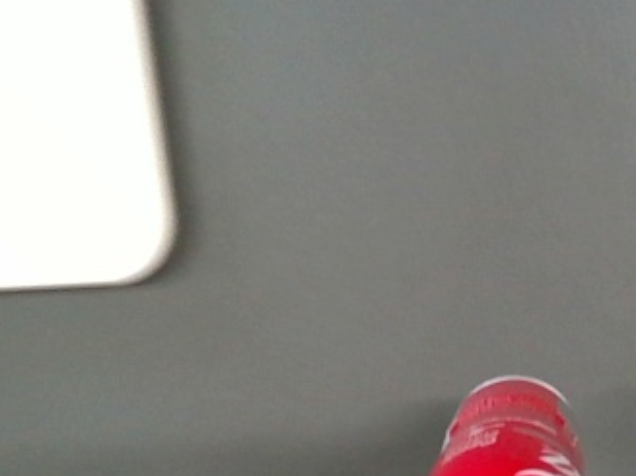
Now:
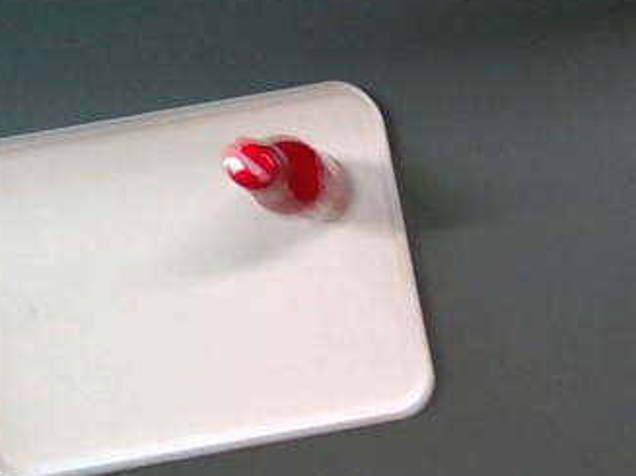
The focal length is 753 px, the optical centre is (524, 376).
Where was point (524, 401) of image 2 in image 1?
[341, 294]
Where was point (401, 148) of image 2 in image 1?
out of view
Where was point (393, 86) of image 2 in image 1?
out of view
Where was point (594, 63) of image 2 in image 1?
out of view
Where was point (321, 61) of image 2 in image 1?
out of view
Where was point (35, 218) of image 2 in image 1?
out of view
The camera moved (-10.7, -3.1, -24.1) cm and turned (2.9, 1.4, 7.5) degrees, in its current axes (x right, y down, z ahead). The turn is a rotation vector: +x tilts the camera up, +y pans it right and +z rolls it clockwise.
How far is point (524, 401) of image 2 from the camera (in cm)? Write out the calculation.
Same point in image 1: (341, 294)
Lens distortion: small
Corrected for the turn = (341, 294) rotated by (-2.9, -1.4, -7.5) degrees = (315, 358)
Shift in x = 315 − 524 = -209 px
Pixels from centre = 315 − 524 = -209 px
Depth = (focal length × move right − pixels from centre × move ahead) / shift = (753 × (-10.7) − (-209) × (-24.1)) / (-209) = (-8057.1 − 5036.9) / (-209) = -13094 / (-209) = 62.7 cm
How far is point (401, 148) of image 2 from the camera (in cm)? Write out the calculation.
Same point in image 1: out of view, so can't triangulate
Estimated depth ≈ 59.2 cm
